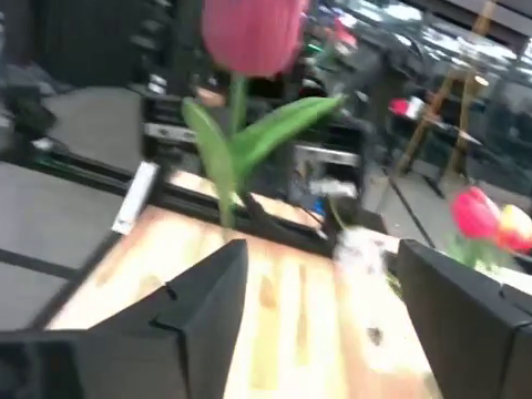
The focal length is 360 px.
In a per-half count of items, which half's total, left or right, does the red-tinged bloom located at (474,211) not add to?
Left
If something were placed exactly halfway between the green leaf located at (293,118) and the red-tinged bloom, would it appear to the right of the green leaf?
Yes
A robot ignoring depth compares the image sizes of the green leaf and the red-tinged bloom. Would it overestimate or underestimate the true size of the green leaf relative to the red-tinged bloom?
Overestimate
